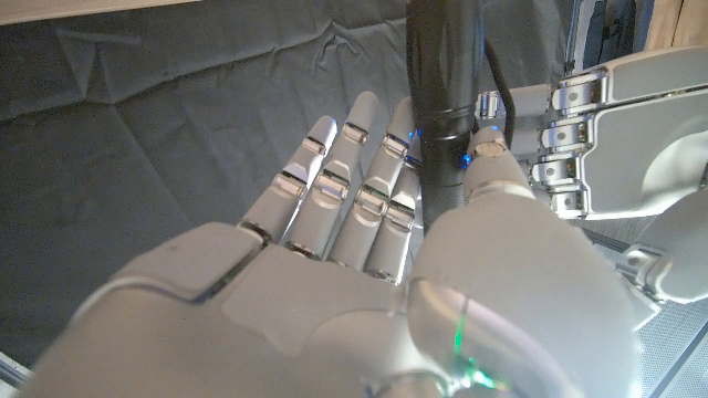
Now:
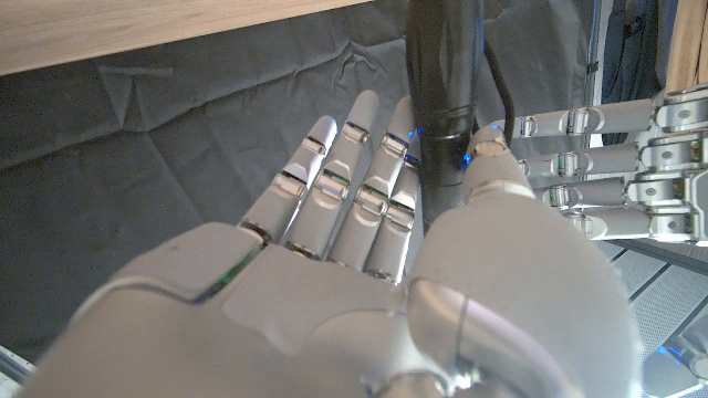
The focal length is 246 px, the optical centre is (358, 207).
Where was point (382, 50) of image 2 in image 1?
[364, 33]
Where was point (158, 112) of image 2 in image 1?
[126, 83]
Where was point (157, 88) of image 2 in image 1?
[124, 58]
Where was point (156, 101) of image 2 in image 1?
[123, 71]
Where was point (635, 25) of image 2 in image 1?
[613, 28]
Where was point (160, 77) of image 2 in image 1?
[128, 46]
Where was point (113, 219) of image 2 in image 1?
[77, 195]
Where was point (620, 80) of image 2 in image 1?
hidden
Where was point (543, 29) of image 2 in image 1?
[525, 24]
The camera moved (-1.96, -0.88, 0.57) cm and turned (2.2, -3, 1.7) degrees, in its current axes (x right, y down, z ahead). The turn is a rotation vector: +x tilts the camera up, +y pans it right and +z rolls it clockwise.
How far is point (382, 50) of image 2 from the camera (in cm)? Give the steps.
Match in image 1: (364, 33)
Lens distortion: small, but non-square pixels can throw off triangulation
Estimated depth: about 51.8 cm
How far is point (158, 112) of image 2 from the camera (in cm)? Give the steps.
Match in image 1: (126, 83)
Lens distortion: small, but non-square pixels can throw off triangulation
Estimated depth: about 41.7 cm
